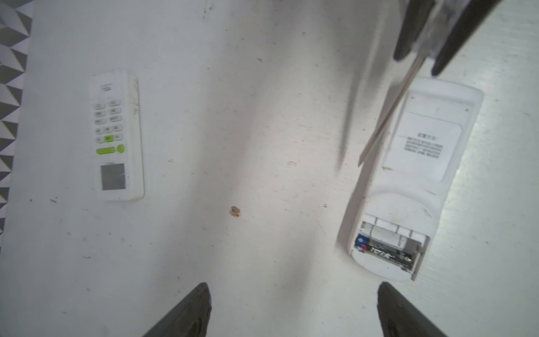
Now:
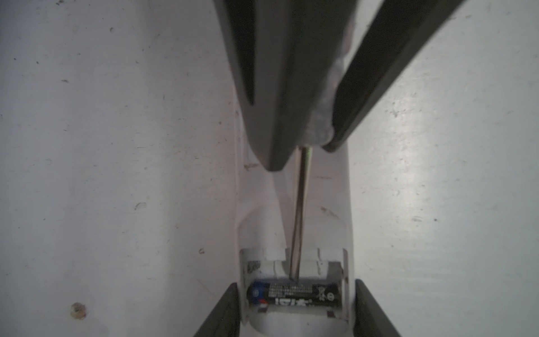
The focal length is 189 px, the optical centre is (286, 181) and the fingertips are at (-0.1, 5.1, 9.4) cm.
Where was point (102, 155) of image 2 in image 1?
[274, 121]
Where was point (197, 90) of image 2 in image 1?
[354, 101]
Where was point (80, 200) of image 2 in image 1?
[252, 145]
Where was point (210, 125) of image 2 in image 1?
[356, 129]
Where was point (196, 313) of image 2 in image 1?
[310, 239]
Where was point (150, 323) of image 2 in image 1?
[278, 234]
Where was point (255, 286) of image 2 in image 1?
[360, 236]
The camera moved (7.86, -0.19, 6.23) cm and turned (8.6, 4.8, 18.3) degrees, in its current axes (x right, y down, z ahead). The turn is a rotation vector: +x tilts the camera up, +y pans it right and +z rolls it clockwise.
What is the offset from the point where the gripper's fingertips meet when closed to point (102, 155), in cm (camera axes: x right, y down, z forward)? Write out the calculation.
In image 1: (274, 121)
Lens distortion: small
With the camera's turn undone = (274, 121) rotated by (-8.6, -4.8, -18.3) degrees = (245, 159)
Parallax in x = 245 - 102 = 143 px
Pixels from centre = 245 - 286 = -41 px
Depth = (focal length * move right - pixels from centre * move ahead) / parallax = (189 * 7.86 - (-41) * 6.23) / 143 = (1485.54 - (-255.43)) / 143 = 1740.97 / 143 = 12.2 cm
Right of the camera = (x - centre x) * depth / focal length = (102 - 286) * 12.2 / 189 = -11.9 cm
Down from the camera = (y - centre y) * depth / focal length = (155 - 181) * 12.2 / 189 = -1.7 cm
Offset = (right, down, depth) - fingertips = (-11.9, -1.7, 12.2) - (-0.1, 5.1, 9.4) = (-11.8, -6.8, 2.8) cm
Between the fingers? no
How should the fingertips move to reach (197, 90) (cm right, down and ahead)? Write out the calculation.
In image 1: (354, 101)
Lens distortion: small
With the camera's turn undone = (354, 101) rotated by (-8.6, -4.8, -18.3) degrees = (312, 120)
Parallax in x = 312 - 197 = 115 px
Pixels from centre = 312 - 286 = 26 px
Depth = (focal length * move right - pixels from centre * move ahead) / parallax = (189 * 7.86 - 26 * 6.23) / 115 = (1485.54 - 161.98) / 115 = 1323.56 / 115 = 11.5 cm
Right of the camera ≈ -5.5 cm
Down from the camera ≈ -5.3 cm
Offset = (right, down, depth) - fingertips = (-5.5, -5.3, 11.5) - (-0.1, 5.1, 9.4) = (-5.4, -10.4, 2.1) cm
Between the fingers? no
